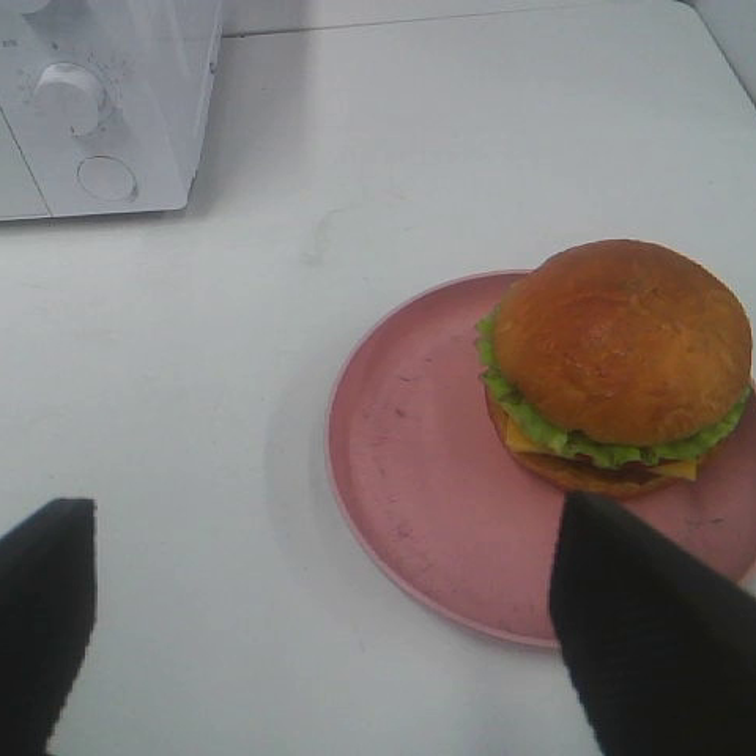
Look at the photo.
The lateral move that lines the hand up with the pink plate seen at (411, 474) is 5 cm right.
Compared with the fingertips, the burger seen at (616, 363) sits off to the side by 12 cm right.
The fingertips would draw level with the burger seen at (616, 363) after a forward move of 19 cm.
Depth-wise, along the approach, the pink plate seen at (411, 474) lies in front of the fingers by 24 cm.
